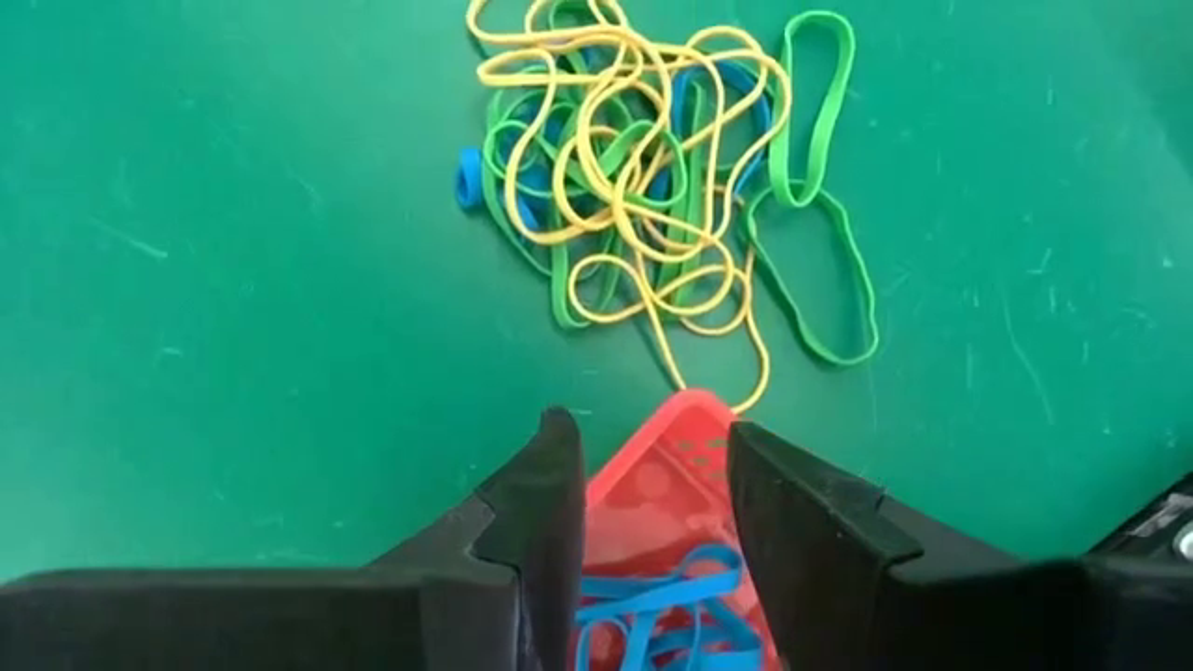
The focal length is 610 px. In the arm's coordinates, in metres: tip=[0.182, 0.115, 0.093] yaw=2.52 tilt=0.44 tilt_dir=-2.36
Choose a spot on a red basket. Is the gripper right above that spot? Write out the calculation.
Red basket: at (664, 489)
Where the gripper would land: (610, 414)
Offset right in the image ≈ 0.017 m
Offset up in the image ≈ -0.024 m
Image right, in the arm's axes = (cos(yaw), sin(yaw)) = (cos(2.52), sin(2.52)) = (-0.813, 0.582)
Image up, in the arm's axes = (-sin(yaw), cos(yaw)) = (-0.582, -0.813)
Move = offset right × image right + offset up × image up = 0.017 × (-0.813, 0.582) + (-0.024) × (-0.582, -0.813) = (0.000, 0.029) m
Goal = tip + move = (0.182, 0.115) + (0.000, 0.029) = (0.182, 0.144) m
Distance to move = √(0.000² + 0.029²) = 0.029 m
Lined up (within 0.02 m)? 0.029 ≥ 0.02, so no
